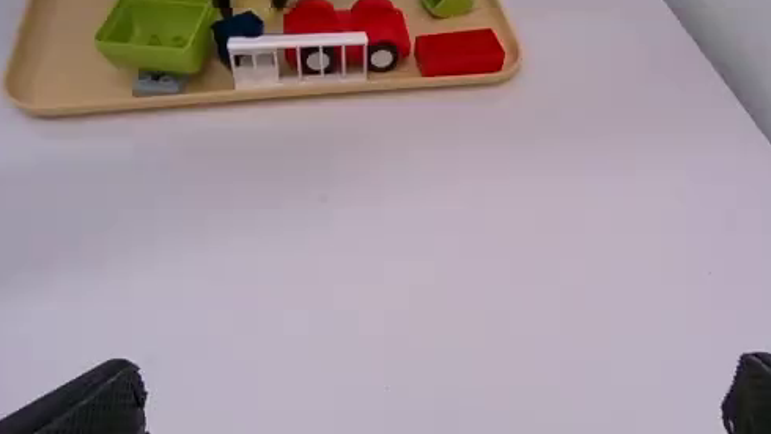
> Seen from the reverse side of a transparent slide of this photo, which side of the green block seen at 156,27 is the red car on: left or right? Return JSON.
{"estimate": "left"}
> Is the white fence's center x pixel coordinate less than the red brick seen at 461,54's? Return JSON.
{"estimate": "yes"}
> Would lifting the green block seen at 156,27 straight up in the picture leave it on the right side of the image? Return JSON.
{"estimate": "no"}
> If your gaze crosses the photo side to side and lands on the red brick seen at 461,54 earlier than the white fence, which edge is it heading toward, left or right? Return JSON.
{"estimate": "left"}
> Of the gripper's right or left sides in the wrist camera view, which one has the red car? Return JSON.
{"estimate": "left"}
